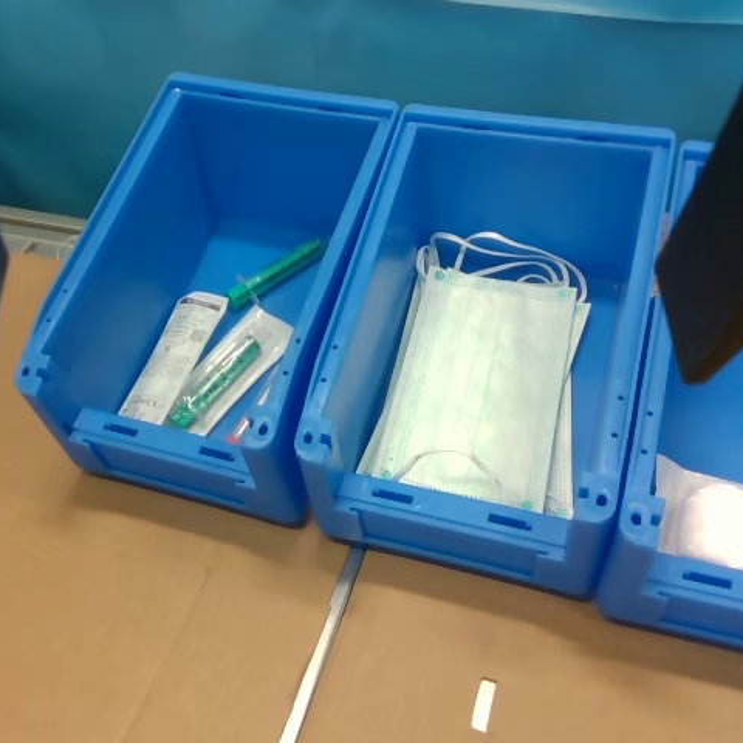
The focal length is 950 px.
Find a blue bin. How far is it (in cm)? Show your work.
Location: (237, 171)
Edge pixels: (151, 487), (243, 83)
Size in pixels = √((243 − 151)² + (487 − 83)²) = 414 px
True size ≈ 26.1 cm
Depth = focal length × true size / size in pixels = 950 × 26.1 / 414 = 59.9 cm
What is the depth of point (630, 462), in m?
0.421
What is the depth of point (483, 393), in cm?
56.9
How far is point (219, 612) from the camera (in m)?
0.522
